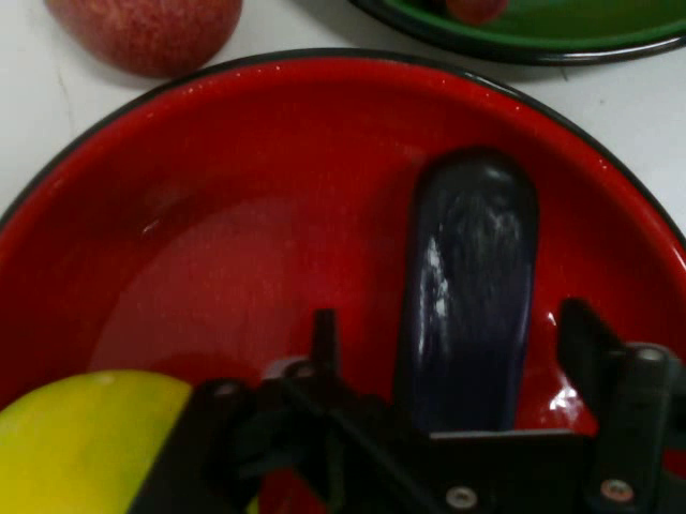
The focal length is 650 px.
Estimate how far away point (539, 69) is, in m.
0.219
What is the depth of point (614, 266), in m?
0.201
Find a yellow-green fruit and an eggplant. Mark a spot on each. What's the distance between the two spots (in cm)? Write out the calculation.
Yellow-green fruit: pixel (87, 439), depth ≈ 15.9 cm
Eggplant: pixel (471, 290), depth ≈ 17.9 cm
Offset across the image ≈ 10.3 cm
Depth offset = 17.9 - 15.9 = 2.0 cm
Distance = √(offset across the image² + depth offset²) = √(10.3² + 2.0²) = 10.5 cm
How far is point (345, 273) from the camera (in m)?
0.217
